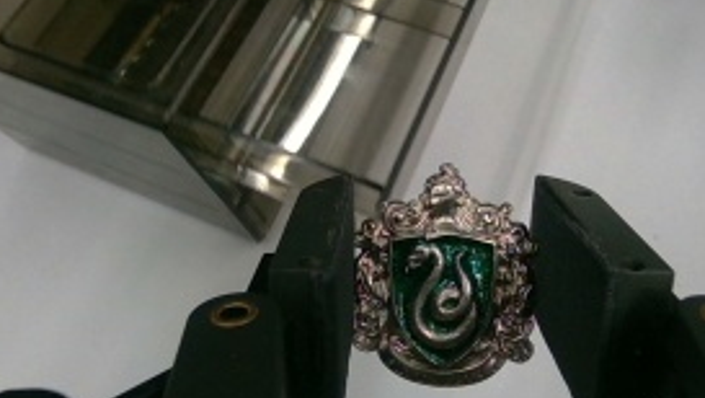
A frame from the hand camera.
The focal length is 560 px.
Operator: Find the depth of the spot at pixel [267, 339].
Robot: about 66 mm
Operator: I'd like the distance from the camera to the badge at [442, 277].
Robot: about 86 mm
Operator: What's the distance to the spot at pixel [174, 301] from the camera position?
Robot: about 249 mm
Operator: What's the distance between the badge at [442, 277] and the spot at pixel [486, 316]?
Robot: about 9 mm
Operator: Compute the depth of the spot at pixel [615, 324] in camera coordinates.
Robot: about 70 mm
Operator: Looking at this photo, is the spot at pixel [210, 342] farther from the camera than the spot at pixel [151, 277]?
Robot: no
Operator: If I'm looking through this camera, how far away is the spot at pixel [486, 316]?
Robot: about 86 mm
Operator: Looking at this photo, what's the depth of the spot at pixel [370, 241]?
Robot: about 91 mm
